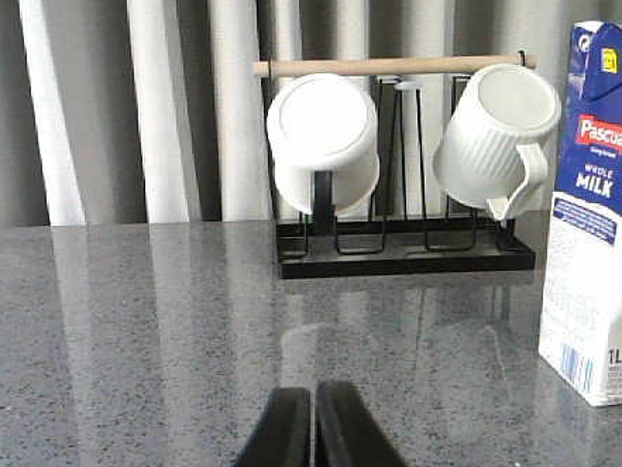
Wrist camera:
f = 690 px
Side to side, the width of the cup near 490,162 is about 8.4 centimeters.
The range from the camera to the cup near 490,162 is 54.8 centimeters.
